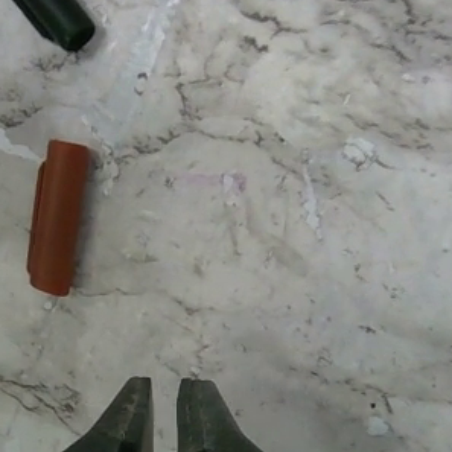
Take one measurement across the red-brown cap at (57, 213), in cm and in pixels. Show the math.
Actual size: about 4.1 cm
Endpoints: (47, 291), (67, 142)
Size in the image = sqrt((67 - 47)^2 + (291 - 142)^2) = 150 px
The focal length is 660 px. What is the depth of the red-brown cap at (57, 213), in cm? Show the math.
Distance = focal length * actual size / size in the image = 660 * 4.1 / 150 = 18.0 cm
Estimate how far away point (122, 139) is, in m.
0.18
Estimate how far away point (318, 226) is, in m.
0.17
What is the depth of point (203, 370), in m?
0.19
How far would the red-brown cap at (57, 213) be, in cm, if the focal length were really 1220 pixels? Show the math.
Distance = focal length * actual size / size in the image = 1220 * 4.1 / 150 = 33.3 cm
